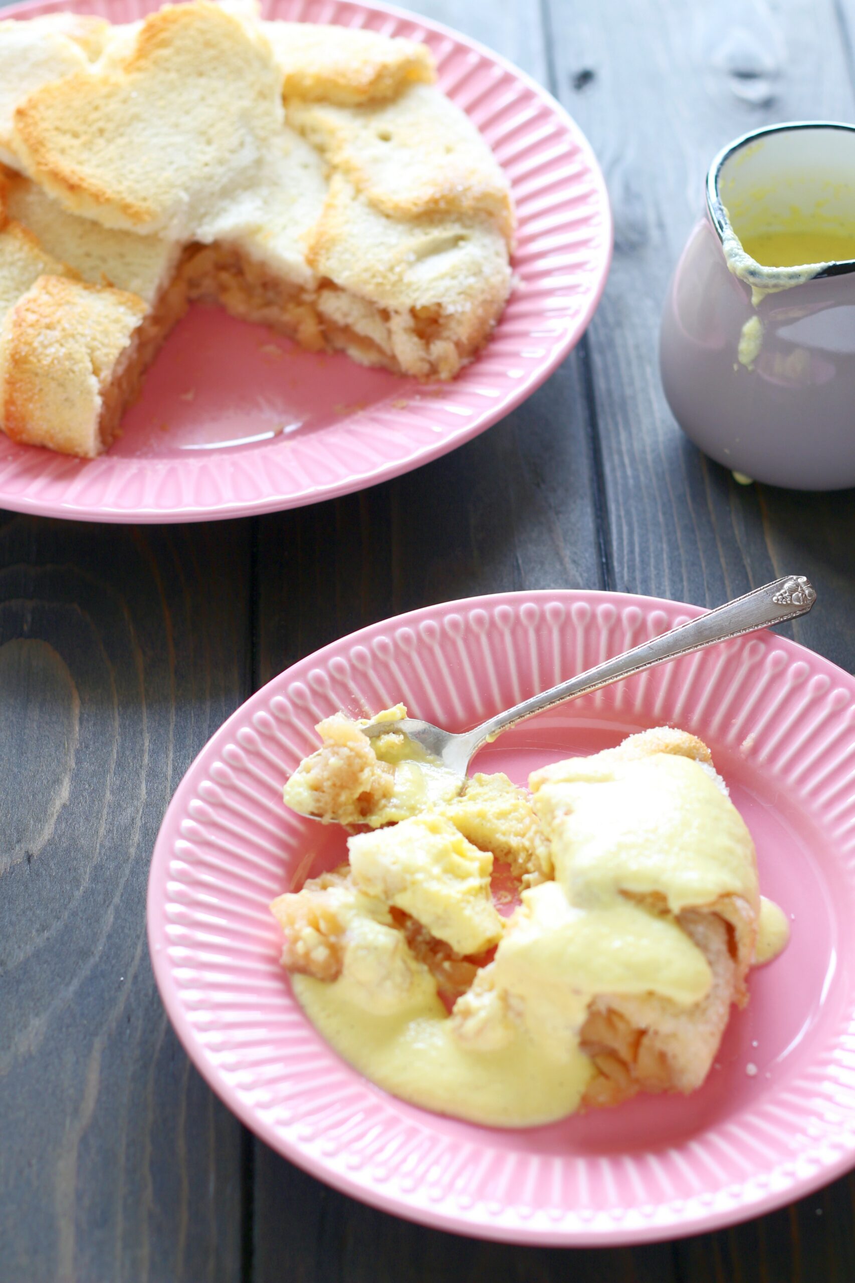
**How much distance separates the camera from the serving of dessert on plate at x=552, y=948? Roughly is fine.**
It's roughly 42cm from the lens.

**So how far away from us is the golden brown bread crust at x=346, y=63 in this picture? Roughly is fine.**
It's about 59cm away.

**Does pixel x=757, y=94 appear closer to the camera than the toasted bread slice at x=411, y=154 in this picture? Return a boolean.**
false

